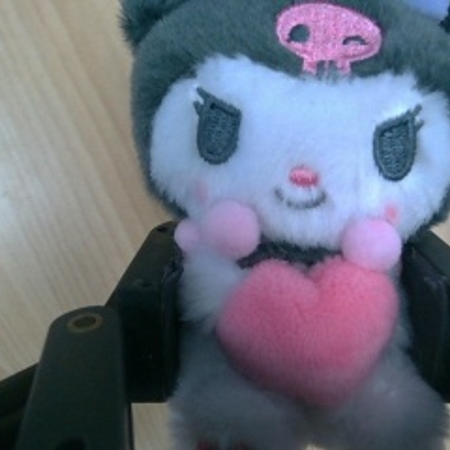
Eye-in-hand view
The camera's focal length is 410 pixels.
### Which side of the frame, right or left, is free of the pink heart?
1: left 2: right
1

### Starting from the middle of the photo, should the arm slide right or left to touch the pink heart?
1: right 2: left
1

